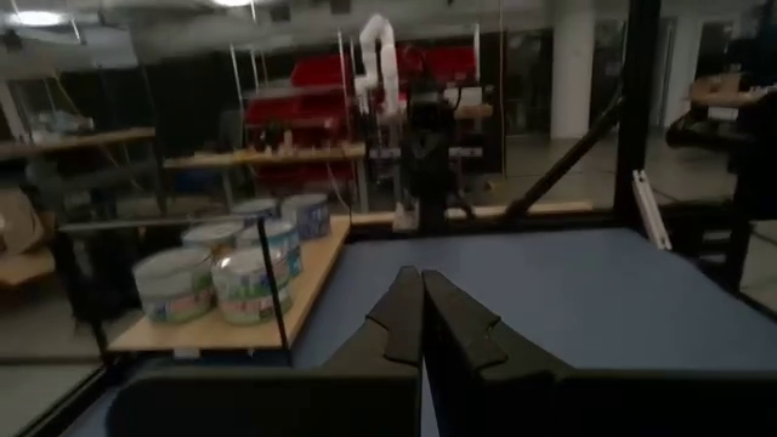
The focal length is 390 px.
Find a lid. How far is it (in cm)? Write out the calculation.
Pixel: (209, 232)
Opposite edges: (182, 236), (242, 228)
Apparent size = √((242 − 182)² + (236 − 228)²) = 61 px
Real size ≈ 8.1 cm
Distance = focal length × real size / apparent size = 390 × 8.1 / 61 = 51.8 cm
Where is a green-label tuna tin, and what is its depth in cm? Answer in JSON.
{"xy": [240, 281], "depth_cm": 40.8}
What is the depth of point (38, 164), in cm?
285.7
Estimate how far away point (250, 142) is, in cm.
328.0
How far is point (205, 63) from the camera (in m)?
4.016
